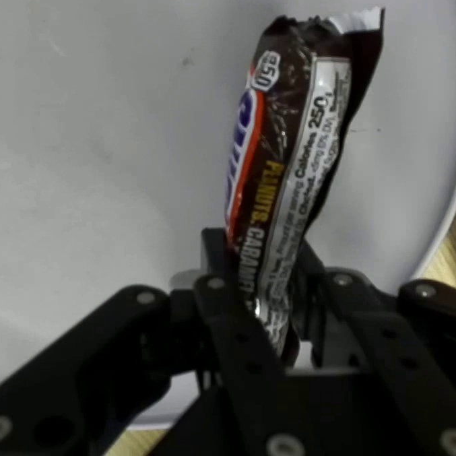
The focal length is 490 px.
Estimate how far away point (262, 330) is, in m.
0.098
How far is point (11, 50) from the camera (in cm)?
18.5
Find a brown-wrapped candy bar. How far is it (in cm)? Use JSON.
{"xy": [318, 54], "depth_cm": 11.5}
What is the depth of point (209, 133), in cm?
19.0
